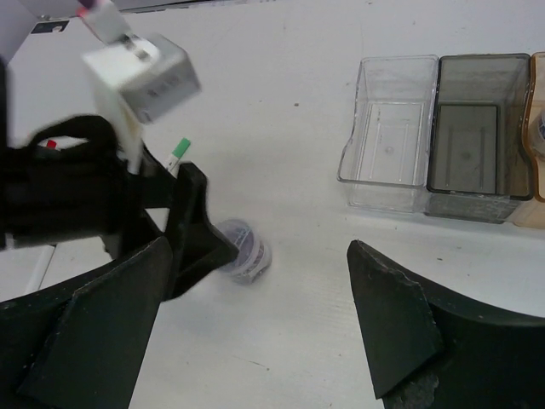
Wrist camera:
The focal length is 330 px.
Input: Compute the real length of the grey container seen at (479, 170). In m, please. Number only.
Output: 0.167
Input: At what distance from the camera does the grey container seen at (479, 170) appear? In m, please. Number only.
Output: 0.350
